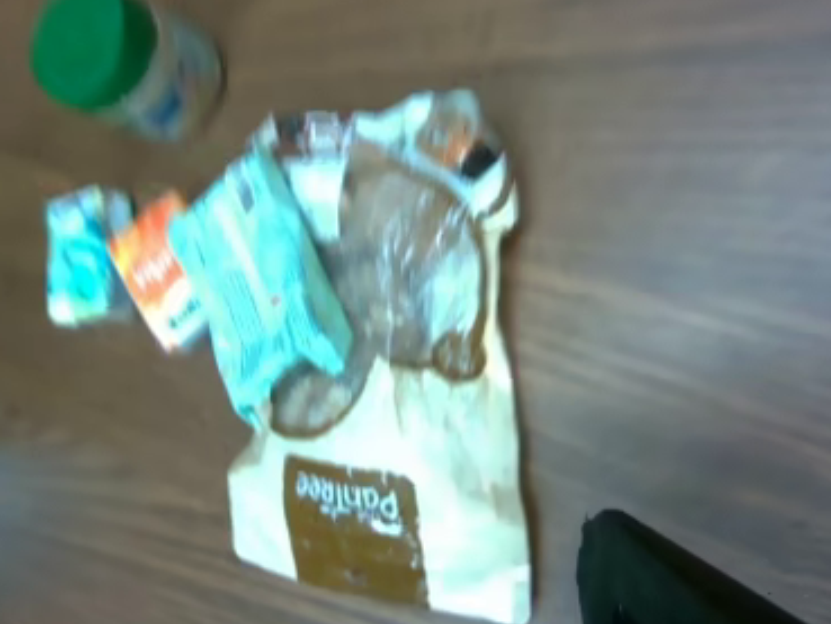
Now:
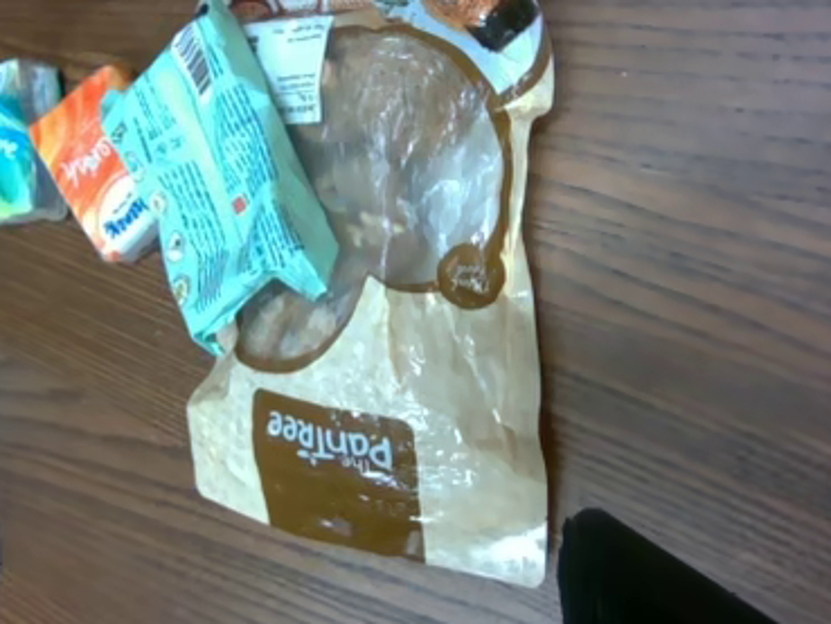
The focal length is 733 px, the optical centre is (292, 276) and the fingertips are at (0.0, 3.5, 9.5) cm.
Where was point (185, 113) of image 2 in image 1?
[234, 231]
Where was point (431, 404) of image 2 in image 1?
[429, 460]
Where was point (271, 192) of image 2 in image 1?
[300, 290]
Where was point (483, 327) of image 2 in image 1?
[469, 397]
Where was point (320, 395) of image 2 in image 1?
[339, 456]
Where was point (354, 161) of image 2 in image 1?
[365, 267]
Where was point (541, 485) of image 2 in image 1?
[522, 532]
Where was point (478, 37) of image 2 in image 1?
[457, 172]
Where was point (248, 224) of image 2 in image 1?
[281, 315]
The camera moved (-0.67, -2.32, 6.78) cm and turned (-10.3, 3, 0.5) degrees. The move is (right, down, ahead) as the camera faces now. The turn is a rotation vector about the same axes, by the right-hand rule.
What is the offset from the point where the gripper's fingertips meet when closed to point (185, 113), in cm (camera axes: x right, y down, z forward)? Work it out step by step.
In image 1: (234, 231)
Lens distortion: small
With the camera's turn undone = (234, 231) rotated by (10.3, -3, -0.5) degrees = (192, 96)
Shift in y = 96 - 113 = -17 px
Pixels from centre = 96 - 276 = -180 px
Depth = (focal length * move down - pixels from centre * move ahead) / shift = (733 * (-2.32) - (-180) * 6.78) / (-17) = (-1700.56 - (-1220.4)) / (-17) = -480.16 / (-17) = 28.2 cm
Right of the camera = (x - centre x) * depth / focal length = (185 - 292) * 28.2 / 733 = -4.1 cm
Down from the camera = (y - centre y) * depth / focal length = (113 - 276) * 28.2 / 733 = -6.3 cm
Offset = (right, down, depth) - fingertips = (-4.1, -6.3, 28.2) - (0.0, 3.5, 9.5) = (-4.1, -9.8, 18.7) cm
Would the fingertips close on that exact spot? no
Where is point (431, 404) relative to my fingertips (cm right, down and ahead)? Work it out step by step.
In image 1: (429, 460)
Lens distortion: small
With the camera's turn undone = (429, 460) rotated by (10.3, -3, -0.5) degrees = (387, 323)
Shift in y = 323 - 404 = -81 px
Pixels from centre = 323 - 276 = 47 px
Depth = (focal length * move down - pixels from centre * move ahead) / shift = (733 * (-2.32) - 47 * 6.78) / (-81) = (-1700.56 - 318.66) / (-81) = -2019.22 / (-81) = 24.9 cm
Right of the camera = (x - centre x) * depth / focal length = (431 - 292) * 24.9 / 733 = 4.7 cm
Down from the camera = (y - centre y) * depth / focal length = (404 - 276) * 24.9 / 733 = 4.3 cm
Offset = (right, down, depth) - fingertips = (4.7, 4.3, 24.9) - (0.0, 3.5, 9.5) = (4.7, 0.8, 15.4) cm
Would the fingertips close on that exact spot? no
